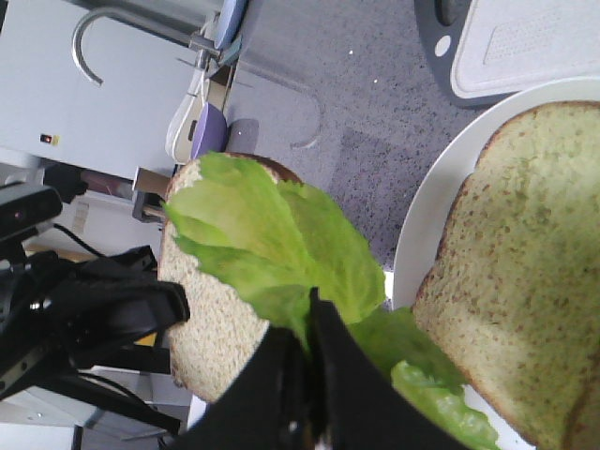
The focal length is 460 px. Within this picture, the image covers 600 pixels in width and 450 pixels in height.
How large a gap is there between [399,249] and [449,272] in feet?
0.180

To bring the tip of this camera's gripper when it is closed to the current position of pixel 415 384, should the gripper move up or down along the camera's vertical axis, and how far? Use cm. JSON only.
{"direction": "down", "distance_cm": 1.9}

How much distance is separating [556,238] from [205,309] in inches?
6.93

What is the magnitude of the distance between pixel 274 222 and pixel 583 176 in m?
0.125

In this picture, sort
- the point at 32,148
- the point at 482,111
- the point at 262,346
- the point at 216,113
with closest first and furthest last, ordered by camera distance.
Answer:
the point at 262,346
the point at 482,111
the point at 216,113
the point at 32,148

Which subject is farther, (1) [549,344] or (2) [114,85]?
(2) [114,85]

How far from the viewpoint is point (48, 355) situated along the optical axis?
275 millimetres

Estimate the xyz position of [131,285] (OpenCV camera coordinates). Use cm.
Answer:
(-9.8, 4.2, 27.5)

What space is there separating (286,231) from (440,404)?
7.1 centimetres

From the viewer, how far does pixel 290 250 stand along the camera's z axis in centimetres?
13.0

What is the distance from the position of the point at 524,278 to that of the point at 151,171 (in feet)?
4.936

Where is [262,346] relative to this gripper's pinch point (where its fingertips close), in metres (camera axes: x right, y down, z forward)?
(-0.010, -0.006, -0.025)

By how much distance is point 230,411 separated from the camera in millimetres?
70

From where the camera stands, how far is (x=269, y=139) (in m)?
0.698

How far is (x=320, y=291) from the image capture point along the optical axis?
0.133 m

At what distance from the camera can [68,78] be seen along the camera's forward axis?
1.395m

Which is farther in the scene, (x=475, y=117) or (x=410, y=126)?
(x=410, y=126)

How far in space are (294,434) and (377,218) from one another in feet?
1.034

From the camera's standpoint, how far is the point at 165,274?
0.903 ft

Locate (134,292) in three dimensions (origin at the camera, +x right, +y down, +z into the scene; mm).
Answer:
(-95, 46, 272)

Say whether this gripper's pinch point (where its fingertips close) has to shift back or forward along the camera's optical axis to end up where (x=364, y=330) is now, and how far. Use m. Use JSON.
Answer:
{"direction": "forward", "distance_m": 0.025}

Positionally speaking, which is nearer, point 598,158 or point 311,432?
point 311,432

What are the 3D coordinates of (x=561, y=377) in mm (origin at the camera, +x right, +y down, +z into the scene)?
(105, 65, 185)

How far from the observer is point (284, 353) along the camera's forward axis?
0.088 m

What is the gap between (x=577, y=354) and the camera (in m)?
0.181

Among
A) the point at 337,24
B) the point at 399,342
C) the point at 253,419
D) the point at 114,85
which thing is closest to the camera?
the point at 253,419

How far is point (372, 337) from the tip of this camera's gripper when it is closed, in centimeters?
3.4
